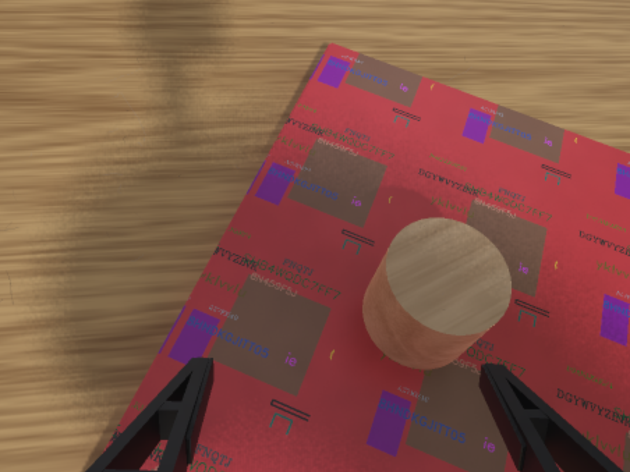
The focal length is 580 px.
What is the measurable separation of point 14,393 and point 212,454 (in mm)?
72

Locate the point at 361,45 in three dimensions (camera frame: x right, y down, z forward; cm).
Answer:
(2.5, -10.2, 30.4)

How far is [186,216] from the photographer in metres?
0.240

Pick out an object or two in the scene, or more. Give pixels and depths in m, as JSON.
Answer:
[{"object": "cylinder", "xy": [435, 293], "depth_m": 0.184}, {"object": "book", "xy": [314, 357], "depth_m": 0.206}]

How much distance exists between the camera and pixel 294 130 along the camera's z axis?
0.254m

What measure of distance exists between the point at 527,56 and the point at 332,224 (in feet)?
0.553

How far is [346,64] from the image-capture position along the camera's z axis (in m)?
0.278

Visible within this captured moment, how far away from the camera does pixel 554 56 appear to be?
0.321 metres

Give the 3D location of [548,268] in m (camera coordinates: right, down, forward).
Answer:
(0.094, 0.013, 0.238)

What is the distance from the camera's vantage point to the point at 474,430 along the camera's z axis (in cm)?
20.2

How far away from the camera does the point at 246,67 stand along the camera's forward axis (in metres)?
0.285

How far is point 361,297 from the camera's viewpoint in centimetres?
22.0

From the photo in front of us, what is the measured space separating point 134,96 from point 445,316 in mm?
175

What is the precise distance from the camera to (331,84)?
0.887ft
